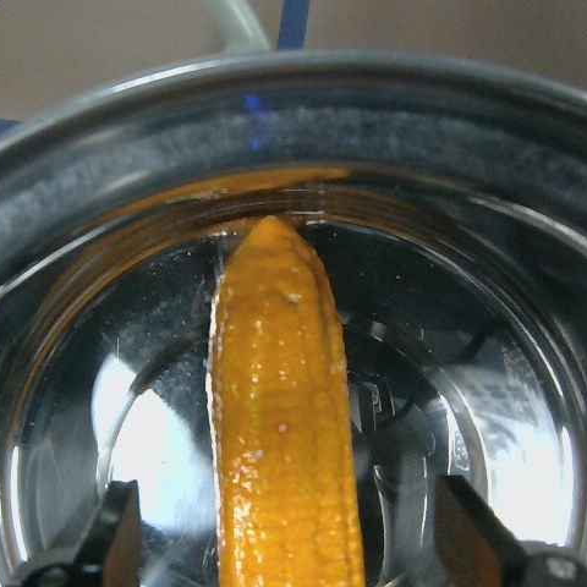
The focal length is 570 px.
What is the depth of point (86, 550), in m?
0.114
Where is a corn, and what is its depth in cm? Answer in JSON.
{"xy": [276, 382], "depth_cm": 15.9}
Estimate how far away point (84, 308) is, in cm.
18.1
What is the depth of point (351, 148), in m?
0.105
